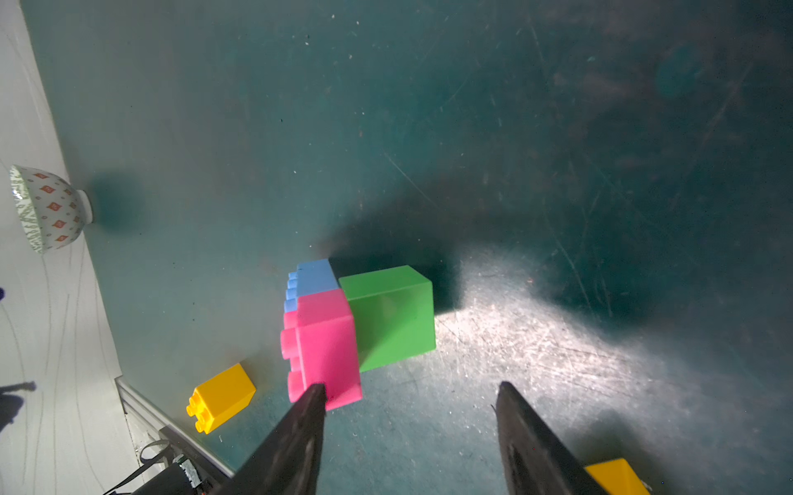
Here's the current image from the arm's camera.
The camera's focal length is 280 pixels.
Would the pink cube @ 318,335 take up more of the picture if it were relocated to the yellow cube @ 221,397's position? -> no
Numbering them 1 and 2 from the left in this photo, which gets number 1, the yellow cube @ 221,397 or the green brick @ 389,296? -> the yellow cube
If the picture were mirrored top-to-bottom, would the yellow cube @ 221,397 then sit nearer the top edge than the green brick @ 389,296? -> yes
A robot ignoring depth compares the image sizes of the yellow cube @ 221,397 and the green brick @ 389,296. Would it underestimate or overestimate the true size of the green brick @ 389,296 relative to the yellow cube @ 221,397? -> overestimate
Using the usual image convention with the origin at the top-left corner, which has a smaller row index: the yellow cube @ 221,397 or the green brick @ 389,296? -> the green brick
